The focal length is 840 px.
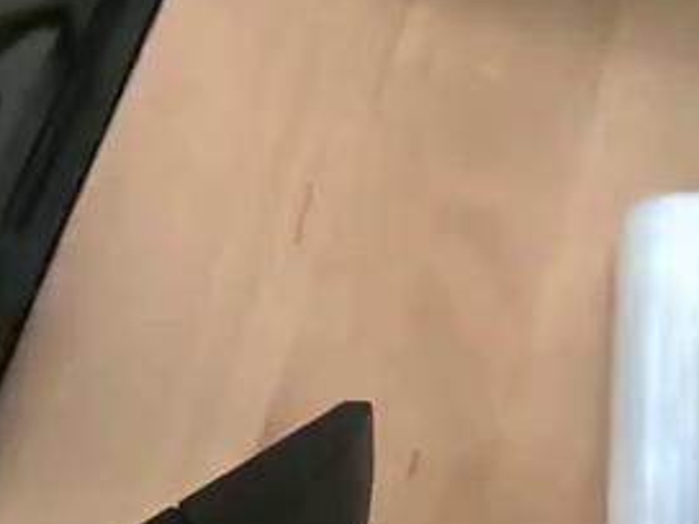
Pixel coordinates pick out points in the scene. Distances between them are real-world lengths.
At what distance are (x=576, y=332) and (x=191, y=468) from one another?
7.8 cm

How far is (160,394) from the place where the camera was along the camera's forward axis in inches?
6.70

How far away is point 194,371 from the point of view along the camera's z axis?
6.69 inches

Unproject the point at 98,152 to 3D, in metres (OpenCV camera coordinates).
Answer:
(-0.051, -0.023, 0.188)

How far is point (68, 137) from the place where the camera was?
0.19m

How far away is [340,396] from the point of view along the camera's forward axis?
0.530 ft

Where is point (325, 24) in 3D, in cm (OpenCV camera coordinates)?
(-0.4, -5.1, 18.5)

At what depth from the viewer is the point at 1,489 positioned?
0.17 meters

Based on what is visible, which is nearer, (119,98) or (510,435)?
(510,435)

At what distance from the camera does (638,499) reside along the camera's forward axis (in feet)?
0.43

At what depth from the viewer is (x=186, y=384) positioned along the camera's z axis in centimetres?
17.0

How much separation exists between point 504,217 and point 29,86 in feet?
0.35

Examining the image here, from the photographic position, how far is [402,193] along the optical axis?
17.0 centimetres

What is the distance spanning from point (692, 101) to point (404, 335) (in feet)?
0.25

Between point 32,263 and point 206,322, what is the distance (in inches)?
1.49

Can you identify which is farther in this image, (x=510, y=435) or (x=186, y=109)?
(x=186, y=109)
